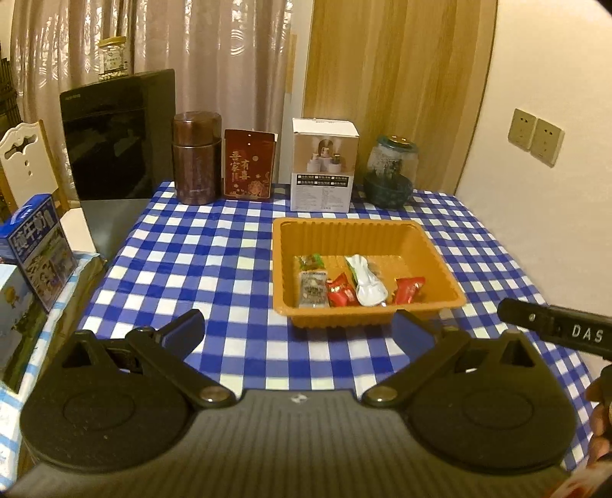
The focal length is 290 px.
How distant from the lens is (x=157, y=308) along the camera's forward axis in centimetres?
37.7

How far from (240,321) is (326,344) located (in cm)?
12.3

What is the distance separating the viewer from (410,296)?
39.6 cm

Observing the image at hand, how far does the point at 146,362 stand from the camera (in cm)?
6.8

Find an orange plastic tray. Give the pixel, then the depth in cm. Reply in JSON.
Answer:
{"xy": [352, 230], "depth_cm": 50.6}

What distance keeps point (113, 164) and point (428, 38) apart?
0.946m

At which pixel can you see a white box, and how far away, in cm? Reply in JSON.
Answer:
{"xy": [324, 165], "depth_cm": 57.6}

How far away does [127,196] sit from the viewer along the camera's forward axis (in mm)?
779

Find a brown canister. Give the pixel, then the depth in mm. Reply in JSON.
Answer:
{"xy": [197, 158], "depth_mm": 557}

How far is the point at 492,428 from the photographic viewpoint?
0.130 ft

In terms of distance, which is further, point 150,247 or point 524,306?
point 150,247

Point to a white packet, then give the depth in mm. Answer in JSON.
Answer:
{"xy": [368, 286], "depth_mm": 424}

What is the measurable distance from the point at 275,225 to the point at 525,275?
0.578 m

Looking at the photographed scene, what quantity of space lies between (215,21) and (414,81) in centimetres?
112.7

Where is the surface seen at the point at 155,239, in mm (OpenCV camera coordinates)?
(-275, -6, 500)

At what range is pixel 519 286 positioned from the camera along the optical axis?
48.0 centimetres

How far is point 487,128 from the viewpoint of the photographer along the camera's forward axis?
0.628 m

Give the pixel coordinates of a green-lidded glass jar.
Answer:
(391,173)

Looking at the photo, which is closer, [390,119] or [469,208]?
[390,119]

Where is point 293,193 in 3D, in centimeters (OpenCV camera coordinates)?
(-1.0, -10.6, 61.4)

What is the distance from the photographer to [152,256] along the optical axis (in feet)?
1.521

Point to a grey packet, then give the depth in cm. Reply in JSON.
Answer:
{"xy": [314, 294], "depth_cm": 41.2}
